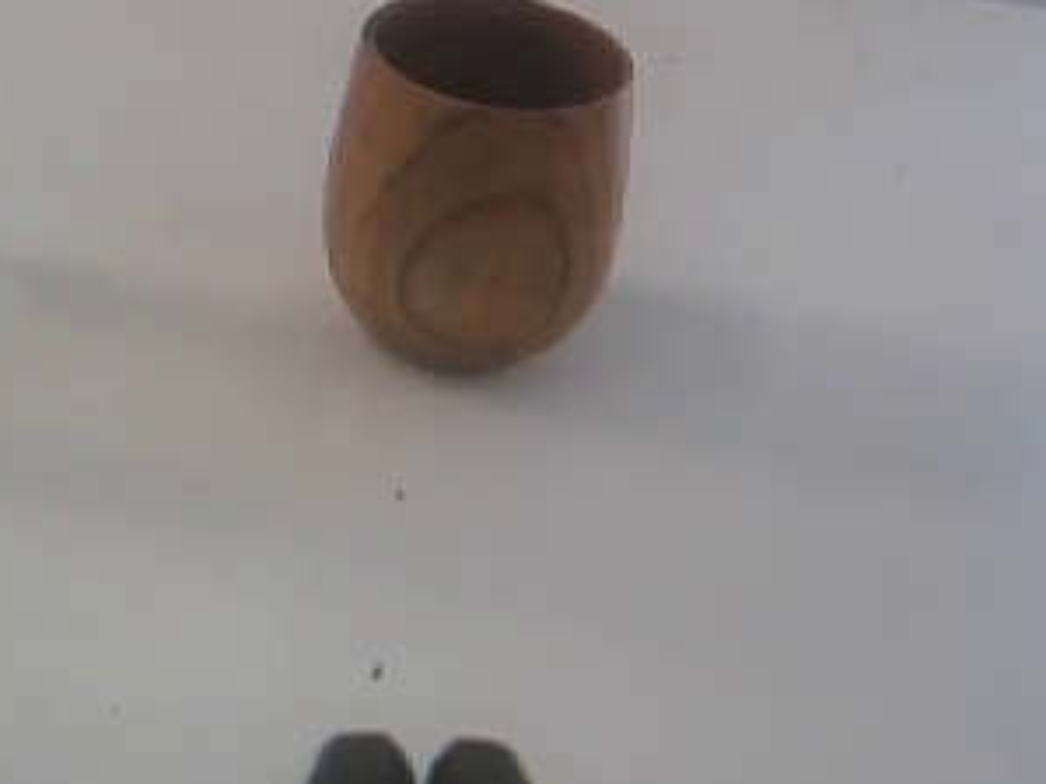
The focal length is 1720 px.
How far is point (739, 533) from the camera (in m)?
0.399
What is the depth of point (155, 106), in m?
0.545
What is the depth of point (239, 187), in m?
0.509
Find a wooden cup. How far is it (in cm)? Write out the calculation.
Location: (481, 180)
Opposite edges: (331, 165), (625, 204)
Size in the image = √((625 - 331)² + (204 - 165)²) = 297 px
Actual size ≈ 7.1 cm
Depth = focal length × actual size / size in the image = 1720 × 7.1 / 297 = 41.1 cm
